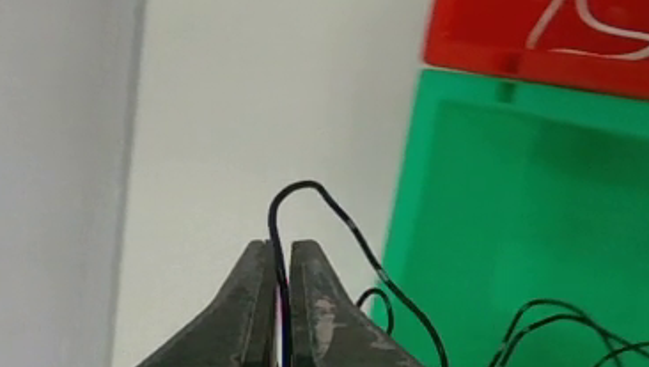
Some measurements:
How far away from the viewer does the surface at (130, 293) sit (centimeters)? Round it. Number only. 50
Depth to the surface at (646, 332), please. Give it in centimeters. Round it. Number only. 29
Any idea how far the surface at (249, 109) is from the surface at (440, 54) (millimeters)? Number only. 192
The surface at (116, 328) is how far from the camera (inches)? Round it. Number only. 20
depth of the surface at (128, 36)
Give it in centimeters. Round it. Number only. 52
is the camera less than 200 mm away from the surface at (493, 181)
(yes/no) no
